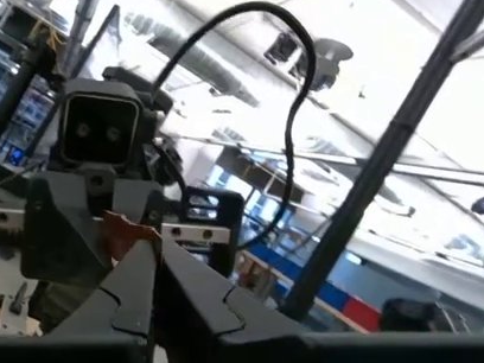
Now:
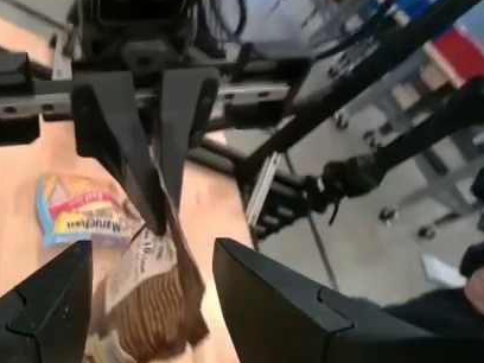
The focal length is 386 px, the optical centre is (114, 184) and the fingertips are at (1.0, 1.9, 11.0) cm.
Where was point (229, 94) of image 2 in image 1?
[176, 228]
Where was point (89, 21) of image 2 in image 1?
[54, 159]
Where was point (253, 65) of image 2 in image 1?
[195, 213]
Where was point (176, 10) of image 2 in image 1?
[125, 155]
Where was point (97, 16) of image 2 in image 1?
[61, 152]
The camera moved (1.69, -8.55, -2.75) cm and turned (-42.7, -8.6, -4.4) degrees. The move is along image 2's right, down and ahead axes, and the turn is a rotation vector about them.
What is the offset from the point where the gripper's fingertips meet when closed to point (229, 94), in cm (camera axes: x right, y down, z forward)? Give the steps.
Match in image 1: (176, 228)
Lens distortion: small
Corrected for the turn = (176, 228) rotated by (42.7, 8.6, 4.4) degrees = (271, -94)
Disparity in y = -94 - 94 = -188 px
Pixels from centre = -94 - 184 = -278 px
Depth = (focal length * move down - pixels from centre * move ahead) / disparity = (386 * (-8.55) - (-278) * (-2.75)) / (-188) = (-3300.3 - 764.5) / (-188) = -4064.8 / (-188) = 21.6 cm
Right of the camera = (x - centre x) * depth / focal length = (229 - 114) * 21.6 / 386 = 6.4 cm
Down from the camera = (y - centre y) * depth / focal length = (94 - 184) * 21.6 / 386 = -5.0 cm
Offset = (right, down, depth) - fingertips = (6.4, -5.0, 21.6) - (1.0, 1.9, 11.0) = (5.4, -6.9, 10.6) cm
Would the fingertips close on that exact spot? no
